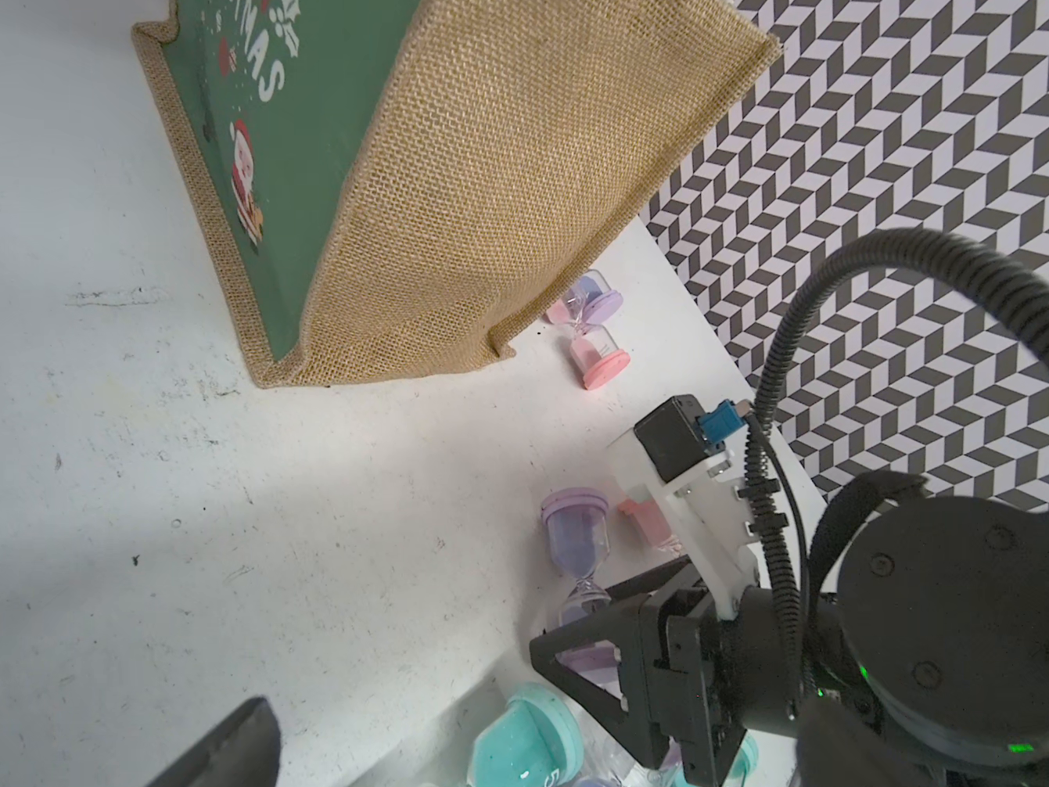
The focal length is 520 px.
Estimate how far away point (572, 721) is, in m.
0.234
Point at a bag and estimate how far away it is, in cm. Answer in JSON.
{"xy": [435, 88], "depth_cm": 17.3}
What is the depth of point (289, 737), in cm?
20.4
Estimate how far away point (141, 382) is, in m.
0.232
